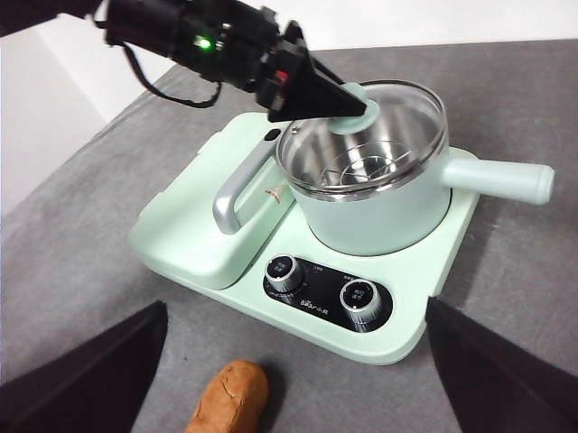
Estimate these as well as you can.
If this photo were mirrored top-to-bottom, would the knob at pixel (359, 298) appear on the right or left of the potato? right
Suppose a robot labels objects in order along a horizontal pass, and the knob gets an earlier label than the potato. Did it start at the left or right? right
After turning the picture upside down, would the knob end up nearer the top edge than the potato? no
